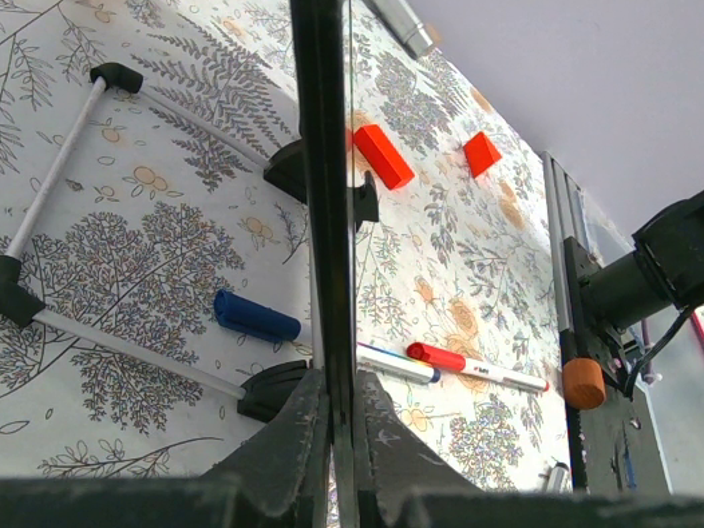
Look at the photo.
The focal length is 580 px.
### What's the left-right separation from the fingertips to the marker seen at column 442, row 358? [mm]
Right by 57 mm.

### Please estimate how far the marker seen at column 442, row 358 lies ahead of the gripper tips along its pointing axis. [mm]
Roughly 116 mm.

